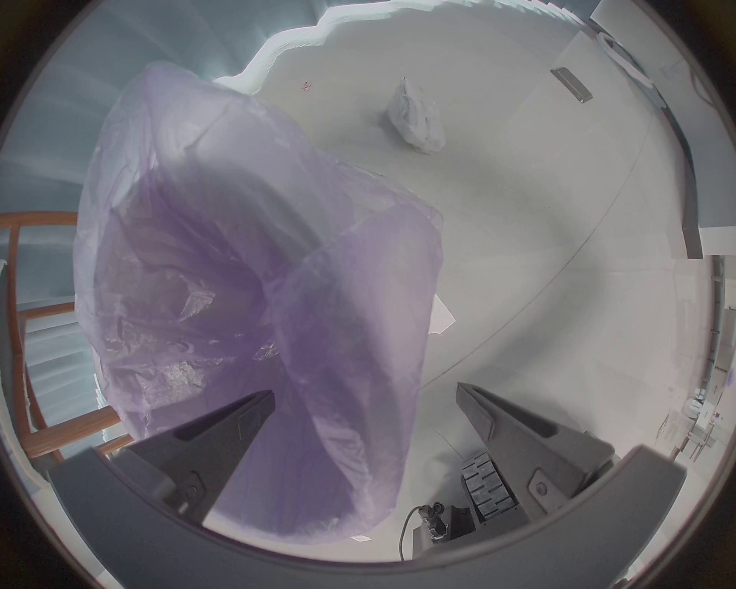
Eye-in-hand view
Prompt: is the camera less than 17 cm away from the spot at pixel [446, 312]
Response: No.

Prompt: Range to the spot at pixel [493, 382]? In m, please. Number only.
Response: 0.282

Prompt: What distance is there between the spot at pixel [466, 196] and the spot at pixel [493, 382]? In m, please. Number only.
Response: 0.305

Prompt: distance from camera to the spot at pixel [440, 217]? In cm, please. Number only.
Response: 27.2

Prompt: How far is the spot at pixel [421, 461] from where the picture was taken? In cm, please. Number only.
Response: 30.4

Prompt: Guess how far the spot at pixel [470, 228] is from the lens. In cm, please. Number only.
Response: 26.9

